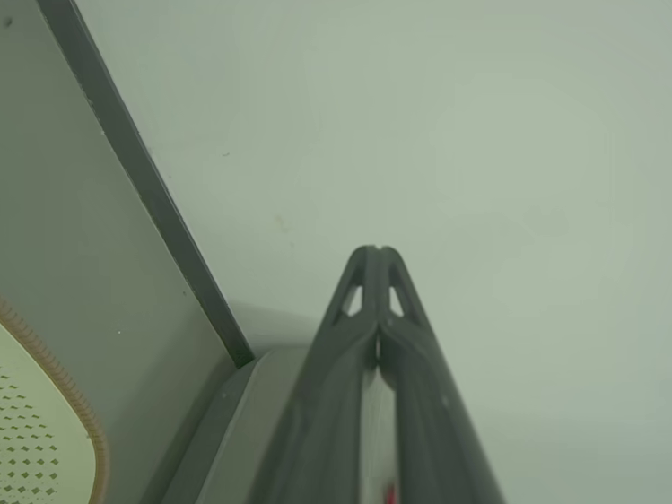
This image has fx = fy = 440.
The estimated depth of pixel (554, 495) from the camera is 98.6 cm.
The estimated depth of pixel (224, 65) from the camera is 54.3 cm.
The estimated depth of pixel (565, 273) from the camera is 63.0 cm.
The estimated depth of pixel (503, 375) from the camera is 78.4 cm.
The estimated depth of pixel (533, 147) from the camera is 52.7 cm.
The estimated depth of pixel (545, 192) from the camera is 56.0 cm.
